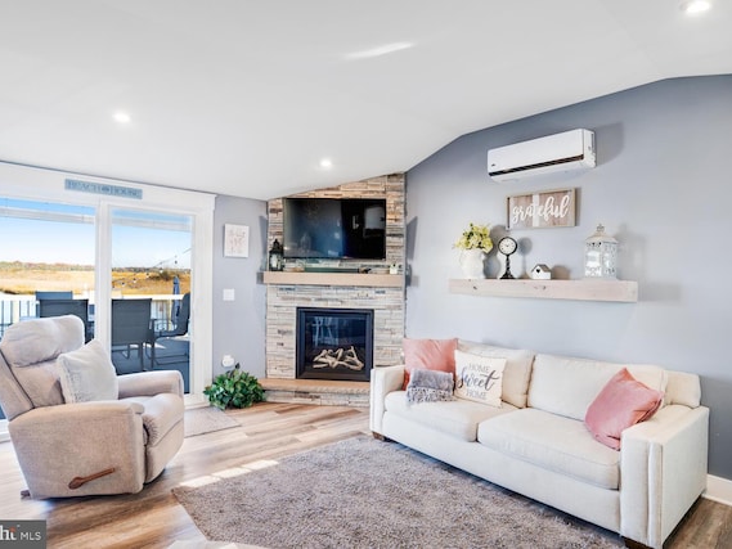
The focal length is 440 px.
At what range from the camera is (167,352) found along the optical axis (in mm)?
4708

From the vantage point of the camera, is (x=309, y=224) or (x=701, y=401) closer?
(x=701, y=401)

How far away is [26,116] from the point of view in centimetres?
282

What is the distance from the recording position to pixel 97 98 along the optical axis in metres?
2.68

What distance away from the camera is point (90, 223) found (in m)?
3.96

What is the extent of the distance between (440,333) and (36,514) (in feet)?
10.6

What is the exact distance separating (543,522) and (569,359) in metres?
1.17

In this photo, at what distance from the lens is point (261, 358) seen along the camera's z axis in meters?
4.91

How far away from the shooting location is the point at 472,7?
2.04 metres

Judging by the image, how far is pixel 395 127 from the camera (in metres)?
3.58

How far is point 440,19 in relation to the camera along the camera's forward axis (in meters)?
2.14

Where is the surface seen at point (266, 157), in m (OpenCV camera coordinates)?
(-0.87, -1.03, 3.86)

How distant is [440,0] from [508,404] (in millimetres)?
2631

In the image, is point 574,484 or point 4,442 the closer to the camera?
point 574,484

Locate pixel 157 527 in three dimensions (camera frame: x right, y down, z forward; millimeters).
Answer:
(-1103, 1342, 2321)

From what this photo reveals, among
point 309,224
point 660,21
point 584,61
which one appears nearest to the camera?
point 660,21

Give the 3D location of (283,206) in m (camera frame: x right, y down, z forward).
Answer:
(-0.90, -0.75, 4.79)

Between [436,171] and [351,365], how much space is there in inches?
89.0

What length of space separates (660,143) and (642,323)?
1208 mm

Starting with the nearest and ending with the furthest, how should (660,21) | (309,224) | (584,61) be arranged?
(660,21) < (584,61) < (309,224)

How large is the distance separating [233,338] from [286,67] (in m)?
3.06

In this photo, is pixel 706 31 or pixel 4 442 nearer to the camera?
pixel 706 31

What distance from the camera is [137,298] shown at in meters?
4.23
